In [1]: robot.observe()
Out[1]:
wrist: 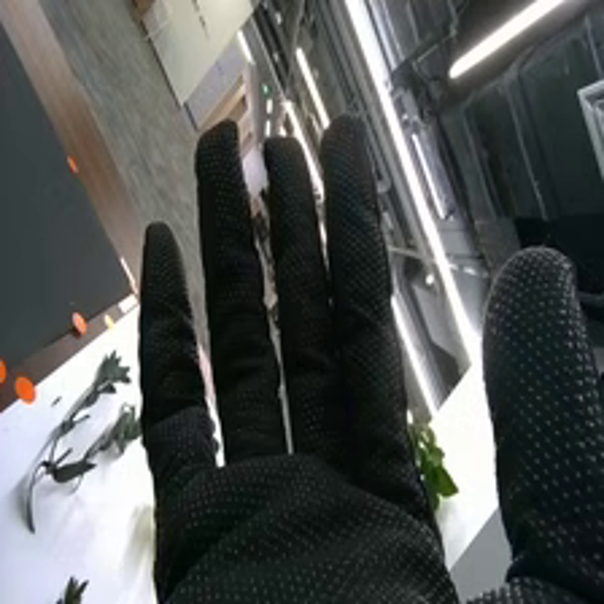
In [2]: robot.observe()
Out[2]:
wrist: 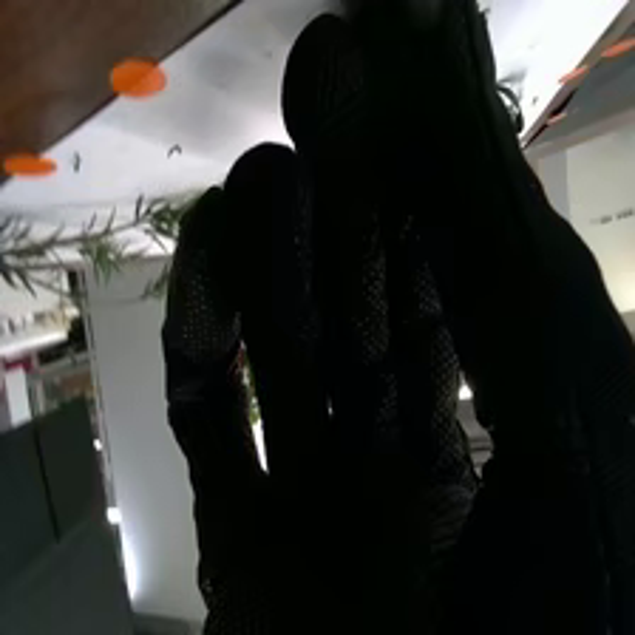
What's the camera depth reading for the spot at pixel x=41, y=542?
58.6 centimeters.
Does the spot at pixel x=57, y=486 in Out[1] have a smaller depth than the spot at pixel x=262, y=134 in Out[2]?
Nope.
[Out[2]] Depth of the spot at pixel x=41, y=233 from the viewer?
15.3 centimeters.
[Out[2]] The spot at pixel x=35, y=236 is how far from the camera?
15.4 centimeters.
